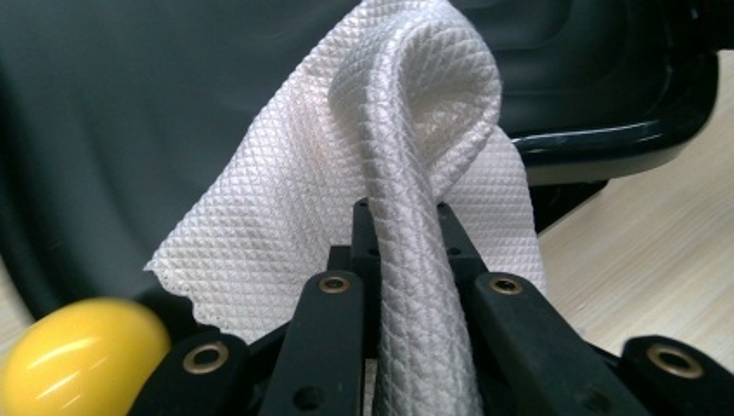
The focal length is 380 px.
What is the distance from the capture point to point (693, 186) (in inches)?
9.96

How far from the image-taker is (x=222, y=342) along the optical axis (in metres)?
0.062

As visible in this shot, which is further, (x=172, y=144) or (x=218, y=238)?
(x=172, y=144)

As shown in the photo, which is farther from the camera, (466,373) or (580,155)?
(580,155)

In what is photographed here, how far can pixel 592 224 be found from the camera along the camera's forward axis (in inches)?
9.56

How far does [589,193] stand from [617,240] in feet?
0.112

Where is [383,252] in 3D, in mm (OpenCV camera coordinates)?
(4, 9, 79)

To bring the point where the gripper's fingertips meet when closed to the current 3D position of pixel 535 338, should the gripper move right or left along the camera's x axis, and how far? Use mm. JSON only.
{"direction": "right", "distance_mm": 17}

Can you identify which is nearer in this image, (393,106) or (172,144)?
(393,106)

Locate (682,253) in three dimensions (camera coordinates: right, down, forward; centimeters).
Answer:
(19.6, 2.8, 23.1)

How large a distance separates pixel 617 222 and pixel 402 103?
0.220 meters

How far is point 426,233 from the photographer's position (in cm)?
7.7

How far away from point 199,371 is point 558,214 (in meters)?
0.239

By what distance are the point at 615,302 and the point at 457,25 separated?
201mm

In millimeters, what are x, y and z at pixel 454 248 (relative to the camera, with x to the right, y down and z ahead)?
(20, 9, 85)

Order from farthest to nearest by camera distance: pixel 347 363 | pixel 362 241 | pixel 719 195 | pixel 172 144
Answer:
1. pixel 719 195
2. pixel 172 144
3. pixel 362 241
4. pixel 347 363

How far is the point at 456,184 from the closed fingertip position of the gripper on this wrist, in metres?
0.026

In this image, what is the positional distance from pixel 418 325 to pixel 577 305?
19.1 centimetres

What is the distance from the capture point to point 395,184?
0.082 m

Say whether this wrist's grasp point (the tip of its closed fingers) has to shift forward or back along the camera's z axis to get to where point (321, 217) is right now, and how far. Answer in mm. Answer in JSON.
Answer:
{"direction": "forward", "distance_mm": 26}

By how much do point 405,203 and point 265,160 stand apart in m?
0.076

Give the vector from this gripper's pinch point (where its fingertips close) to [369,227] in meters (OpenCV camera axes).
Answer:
(-0.009, -0.003, -0.019)

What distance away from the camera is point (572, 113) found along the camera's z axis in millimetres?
153

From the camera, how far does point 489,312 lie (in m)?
0.066

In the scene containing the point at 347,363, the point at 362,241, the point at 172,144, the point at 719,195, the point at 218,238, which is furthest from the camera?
the point at 719,195

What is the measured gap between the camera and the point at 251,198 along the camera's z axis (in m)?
0.133

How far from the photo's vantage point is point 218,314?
0.444 ft
